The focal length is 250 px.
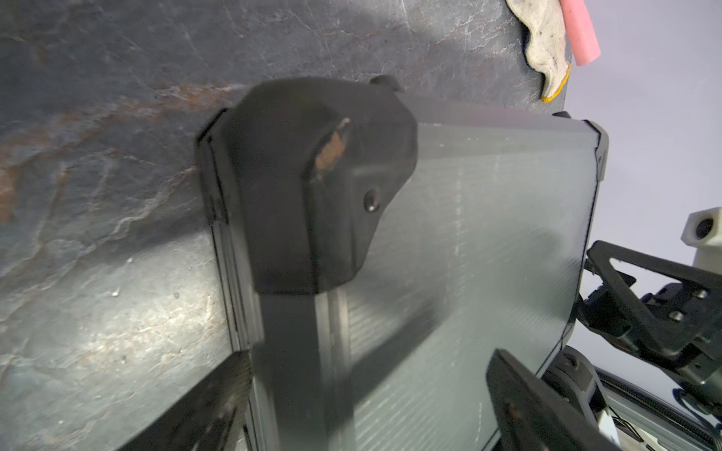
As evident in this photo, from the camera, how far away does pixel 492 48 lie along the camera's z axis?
26.0 cm

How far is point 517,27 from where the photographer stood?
28.1 cm

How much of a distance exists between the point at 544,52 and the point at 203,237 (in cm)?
40.9

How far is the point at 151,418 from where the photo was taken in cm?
14.0

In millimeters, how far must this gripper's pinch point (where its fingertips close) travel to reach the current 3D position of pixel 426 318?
30

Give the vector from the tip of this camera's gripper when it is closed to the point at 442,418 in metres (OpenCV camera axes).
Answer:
(0.037, 0.038, 0.027)

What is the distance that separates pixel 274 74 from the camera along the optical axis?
141 mm

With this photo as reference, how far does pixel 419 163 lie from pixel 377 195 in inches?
0.82

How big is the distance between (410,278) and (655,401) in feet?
2.341

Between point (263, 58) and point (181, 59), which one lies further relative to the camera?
point (263, 58)

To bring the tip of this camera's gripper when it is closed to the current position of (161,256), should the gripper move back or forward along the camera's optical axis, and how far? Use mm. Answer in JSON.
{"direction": "forward", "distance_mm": 32}

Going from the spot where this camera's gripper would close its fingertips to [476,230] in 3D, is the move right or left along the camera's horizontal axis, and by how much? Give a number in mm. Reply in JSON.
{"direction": "right", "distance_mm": 50}

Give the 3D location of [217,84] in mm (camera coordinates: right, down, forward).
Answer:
(-73, -64, 126)

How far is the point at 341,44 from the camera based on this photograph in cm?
16.2

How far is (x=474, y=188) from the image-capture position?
106mm

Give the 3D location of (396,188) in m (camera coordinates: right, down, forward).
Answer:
(0.010, -0.009, 0.075)

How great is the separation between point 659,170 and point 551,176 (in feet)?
1.405

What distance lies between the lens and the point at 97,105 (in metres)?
0.103

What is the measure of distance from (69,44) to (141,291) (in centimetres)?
10.0

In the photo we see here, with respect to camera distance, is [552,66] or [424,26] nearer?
[424,26]

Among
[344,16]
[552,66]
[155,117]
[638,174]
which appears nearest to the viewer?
[155,117]

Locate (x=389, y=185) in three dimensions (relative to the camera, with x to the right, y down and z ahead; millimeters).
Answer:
(7, -10, 73)

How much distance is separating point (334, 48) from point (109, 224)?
0.148 meters

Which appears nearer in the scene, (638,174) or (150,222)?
(150,222)

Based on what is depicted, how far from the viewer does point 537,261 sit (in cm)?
16.9

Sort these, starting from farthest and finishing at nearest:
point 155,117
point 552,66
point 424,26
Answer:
point 552,66 → point 424,26 → point 155,117

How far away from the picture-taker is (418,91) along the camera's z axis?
0.695 feet
